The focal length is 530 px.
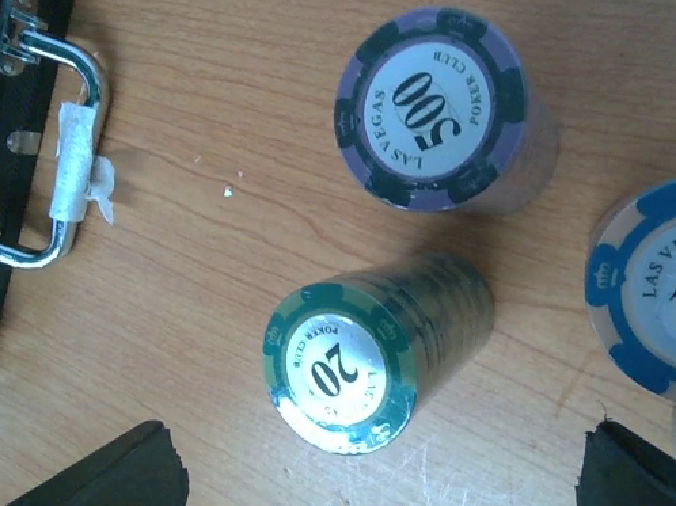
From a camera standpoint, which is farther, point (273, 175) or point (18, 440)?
point (18, 440)

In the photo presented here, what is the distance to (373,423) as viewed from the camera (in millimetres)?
115

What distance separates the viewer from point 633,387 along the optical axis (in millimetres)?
151

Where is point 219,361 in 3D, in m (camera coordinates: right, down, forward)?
(-0.049, 0.045, 0.223)

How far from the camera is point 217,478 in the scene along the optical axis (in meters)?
0.228

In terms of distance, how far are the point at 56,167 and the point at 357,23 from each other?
16.5 centimetres

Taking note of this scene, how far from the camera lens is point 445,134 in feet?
0.339

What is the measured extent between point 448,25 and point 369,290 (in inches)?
2.21

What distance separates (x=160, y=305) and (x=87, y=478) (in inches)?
6.78

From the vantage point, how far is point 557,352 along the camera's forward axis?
160mm

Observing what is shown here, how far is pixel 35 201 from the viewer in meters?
0.269

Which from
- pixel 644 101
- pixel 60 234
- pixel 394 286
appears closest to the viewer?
pixel 394 286

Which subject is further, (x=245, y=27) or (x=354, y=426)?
(x=245, y=27)

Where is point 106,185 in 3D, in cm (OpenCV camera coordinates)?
(-9.8, -2.9, 23.2)

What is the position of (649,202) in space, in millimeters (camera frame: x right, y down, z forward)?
(54, -9, 88)

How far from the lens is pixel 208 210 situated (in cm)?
22.1

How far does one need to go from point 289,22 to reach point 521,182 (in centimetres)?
11.9

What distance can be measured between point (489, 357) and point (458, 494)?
0.050m

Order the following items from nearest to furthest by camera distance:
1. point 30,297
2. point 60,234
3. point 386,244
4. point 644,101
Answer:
point 644,101, point 386,244, point 60,234, point 30,297

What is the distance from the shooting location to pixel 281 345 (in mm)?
126

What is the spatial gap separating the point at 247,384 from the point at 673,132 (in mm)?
174

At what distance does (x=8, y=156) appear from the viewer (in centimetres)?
25.0
